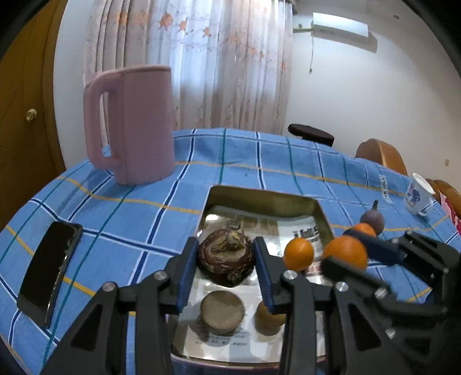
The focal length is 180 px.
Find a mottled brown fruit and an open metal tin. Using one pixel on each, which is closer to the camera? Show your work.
Mottled brown fruit: pixel (226, 260), depth: about 9.9 cm
Open metal tin: pixel (265, 199), depth: about 23.4 cm
Compare the depths: 9.9 < 23.4
Closer: mottled brown fruit
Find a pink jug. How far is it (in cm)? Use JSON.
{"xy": [135, 124], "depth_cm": 24.4}
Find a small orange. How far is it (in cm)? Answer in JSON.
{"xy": [298, 254], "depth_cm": 14.0}
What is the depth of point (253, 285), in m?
0.16
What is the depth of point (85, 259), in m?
0.15
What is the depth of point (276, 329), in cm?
12.1
